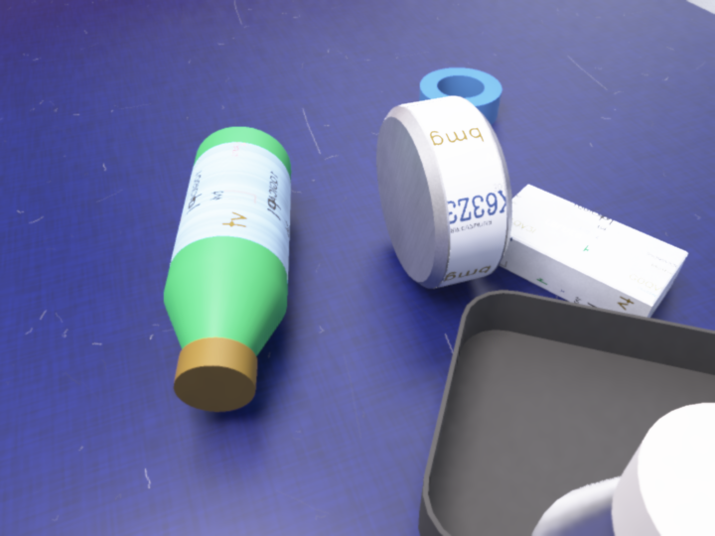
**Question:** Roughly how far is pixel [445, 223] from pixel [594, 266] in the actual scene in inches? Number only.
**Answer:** 3.2

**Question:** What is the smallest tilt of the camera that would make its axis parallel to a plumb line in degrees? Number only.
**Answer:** 46

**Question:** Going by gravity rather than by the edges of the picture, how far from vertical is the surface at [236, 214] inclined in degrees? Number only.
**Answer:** 77

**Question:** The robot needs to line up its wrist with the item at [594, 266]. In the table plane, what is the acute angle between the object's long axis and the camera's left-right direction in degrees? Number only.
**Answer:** 41

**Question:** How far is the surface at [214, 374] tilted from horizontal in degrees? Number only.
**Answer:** 90

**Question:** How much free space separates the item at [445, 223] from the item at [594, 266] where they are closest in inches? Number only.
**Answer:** 0.3

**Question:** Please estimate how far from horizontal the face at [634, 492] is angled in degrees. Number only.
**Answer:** 90

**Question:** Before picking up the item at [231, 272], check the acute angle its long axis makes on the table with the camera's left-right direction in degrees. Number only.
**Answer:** 87

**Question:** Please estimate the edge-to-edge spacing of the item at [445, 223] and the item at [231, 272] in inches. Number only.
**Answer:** 1.8

